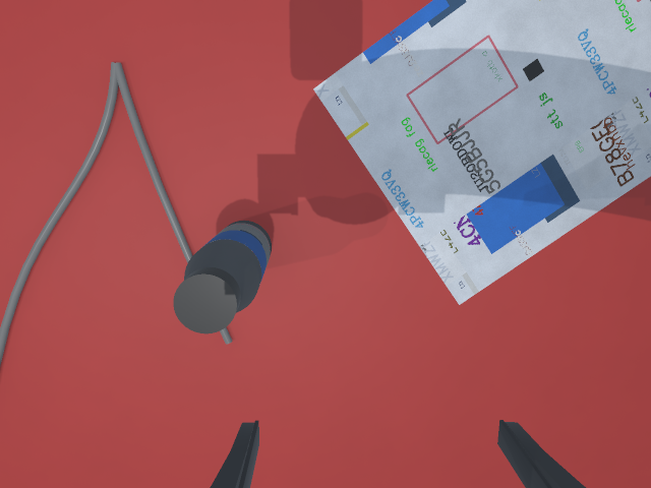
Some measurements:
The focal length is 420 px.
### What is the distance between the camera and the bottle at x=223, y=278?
20.0 centimeters

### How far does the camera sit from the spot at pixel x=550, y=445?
38.3 centimeters

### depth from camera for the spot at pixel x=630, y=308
36.0 centimeters

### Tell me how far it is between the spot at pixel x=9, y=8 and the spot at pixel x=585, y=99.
42.5 centimeters

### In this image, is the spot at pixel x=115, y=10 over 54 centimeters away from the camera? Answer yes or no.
no

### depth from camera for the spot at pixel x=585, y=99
32.3 centimeters

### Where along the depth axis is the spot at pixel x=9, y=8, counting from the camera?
29.2 centimeters

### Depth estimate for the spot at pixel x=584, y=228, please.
34.4 centimeters

